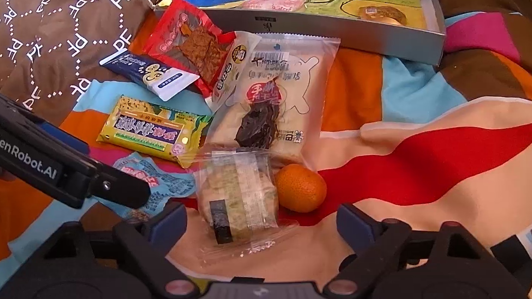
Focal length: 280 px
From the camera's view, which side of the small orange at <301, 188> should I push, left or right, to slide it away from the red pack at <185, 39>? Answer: Left
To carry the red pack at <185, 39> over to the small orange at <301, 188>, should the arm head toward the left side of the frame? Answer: No
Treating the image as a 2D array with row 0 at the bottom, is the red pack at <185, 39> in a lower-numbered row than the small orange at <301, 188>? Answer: No
